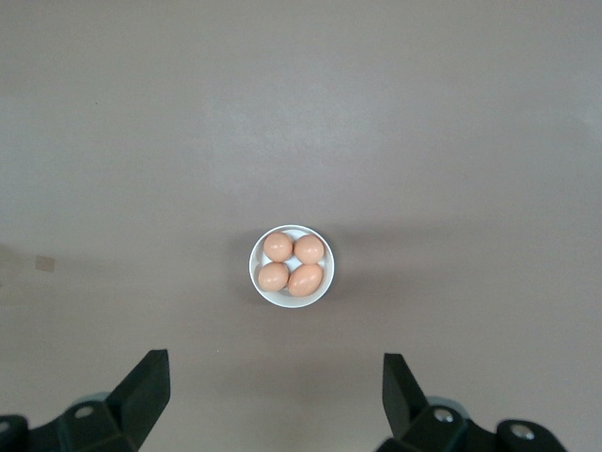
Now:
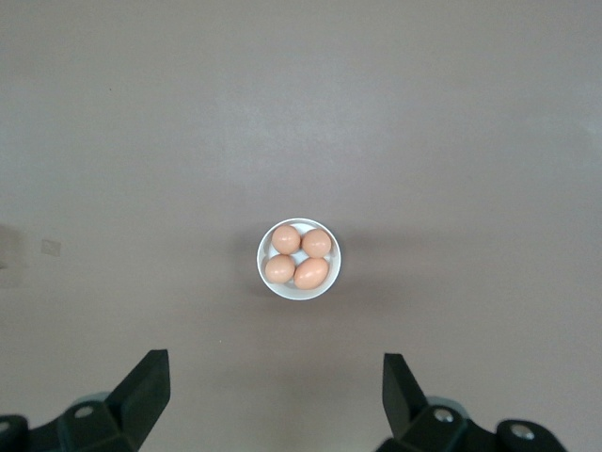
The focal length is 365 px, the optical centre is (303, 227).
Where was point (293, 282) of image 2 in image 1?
[287, 289]
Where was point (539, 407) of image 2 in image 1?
[544, 405]
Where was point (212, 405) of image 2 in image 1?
[213, 414]
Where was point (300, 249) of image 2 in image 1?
[293, 255]
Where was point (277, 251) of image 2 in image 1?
[269, 259]
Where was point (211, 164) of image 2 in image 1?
[200, 173]
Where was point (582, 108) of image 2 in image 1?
[577, 99]
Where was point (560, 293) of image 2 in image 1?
[561, 289]
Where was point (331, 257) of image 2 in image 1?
[325, 262]
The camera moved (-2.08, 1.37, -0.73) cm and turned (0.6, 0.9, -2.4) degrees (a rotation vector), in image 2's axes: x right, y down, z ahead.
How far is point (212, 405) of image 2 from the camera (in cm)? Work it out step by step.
Match in image 1: (213, 414)
Lens distortion: small
With the camera's turn undone = (213, 414) rotated by (-0.6, -0.9, 2.4) degrees = (198, 416)
Parallax in x = 198 - 212 = -14 px
Pixels from centre = 198 - 303 = -105 px
Depth = (focal length · move right - pixels from centre · move ahead) / parallax = (365 · (-2.08) - (-105) · (-0.73)) / (-14) = (-759.2 - 76.65) / (-14) = -835.85 / (-14) = 59.7 cm
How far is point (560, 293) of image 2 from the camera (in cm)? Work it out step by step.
Match in image 1: (561, 289)
Lens distortion: small
With the camera's turn undone = (561, 289) rotated by (-0.6, -0.9, 2.4) degrees = (550, 303)
Parallax in x = 550 - 560 = -10 px
Pixels from centre = 550 - 303 = 247 px
Depth = (focal length · move right - pixels from centre · move ahead) / parallax = (365 · (-2.08) - 247 · (-0.73)) / (-10) = (-759.2 - (-180.31)) / (-10) = -578.89 / (-10) = 57.9 cm
